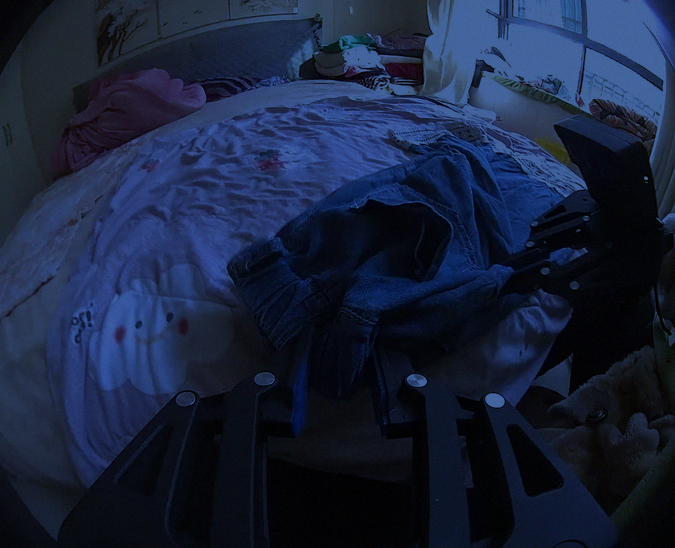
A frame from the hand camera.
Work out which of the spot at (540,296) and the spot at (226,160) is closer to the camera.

the spot at (540,296)

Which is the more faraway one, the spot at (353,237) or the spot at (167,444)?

the spot at (353,237)

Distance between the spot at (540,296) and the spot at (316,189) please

25.6 centimeters

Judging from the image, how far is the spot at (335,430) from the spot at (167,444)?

12.2 centimeters

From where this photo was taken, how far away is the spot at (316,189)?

26.5 centimeters

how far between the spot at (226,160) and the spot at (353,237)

29.6 centimeters

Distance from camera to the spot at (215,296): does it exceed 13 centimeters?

yep

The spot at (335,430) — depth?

14.4 centimeters

